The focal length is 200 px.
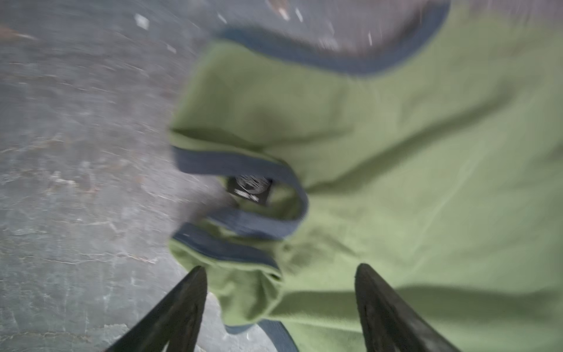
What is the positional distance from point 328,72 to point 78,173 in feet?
0.812

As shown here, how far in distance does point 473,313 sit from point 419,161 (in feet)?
0.487

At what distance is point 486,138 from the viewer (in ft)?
0.655

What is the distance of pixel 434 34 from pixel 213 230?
10.91 inches

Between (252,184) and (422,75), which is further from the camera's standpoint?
(422,75)

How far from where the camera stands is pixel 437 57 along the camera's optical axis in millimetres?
198

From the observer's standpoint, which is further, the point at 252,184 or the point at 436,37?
the point at 436,37

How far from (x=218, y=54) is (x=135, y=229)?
17.0 cm

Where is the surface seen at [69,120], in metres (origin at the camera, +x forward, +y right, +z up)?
(0.177, -0.190, 0.042)

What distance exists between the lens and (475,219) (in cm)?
19.6

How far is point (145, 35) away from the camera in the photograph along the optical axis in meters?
0.181

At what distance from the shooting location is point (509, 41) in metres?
0.204

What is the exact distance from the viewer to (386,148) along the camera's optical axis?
0.620 ft

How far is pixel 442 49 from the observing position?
0.198m

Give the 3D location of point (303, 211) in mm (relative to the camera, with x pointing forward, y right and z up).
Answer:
(168, 19, -33)

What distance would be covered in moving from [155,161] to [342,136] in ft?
0.576

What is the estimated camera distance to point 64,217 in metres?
0.177

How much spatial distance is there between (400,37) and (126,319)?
36.3cm

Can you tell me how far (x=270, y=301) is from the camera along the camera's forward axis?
6.01 inches

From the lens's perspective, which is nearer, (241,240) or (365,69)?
(241,240)

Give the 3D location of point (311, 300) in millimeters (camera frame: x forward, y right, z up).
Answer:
(179, 28, -111)
